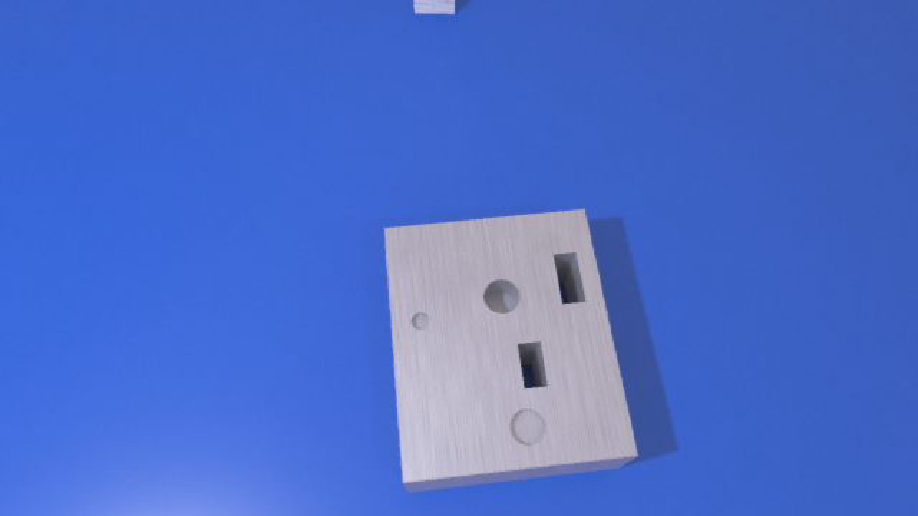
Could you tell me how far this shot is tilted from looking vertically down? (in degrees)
25°.

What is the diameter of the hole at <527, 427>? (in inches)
0.6 inches.

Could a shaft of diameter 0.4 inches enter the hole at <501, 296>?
Yes.

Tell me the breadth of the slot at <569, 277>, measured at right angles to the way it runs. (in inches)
0.4 inches.

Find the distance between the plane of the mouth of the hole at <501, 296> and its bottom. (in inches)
0.6 inches.

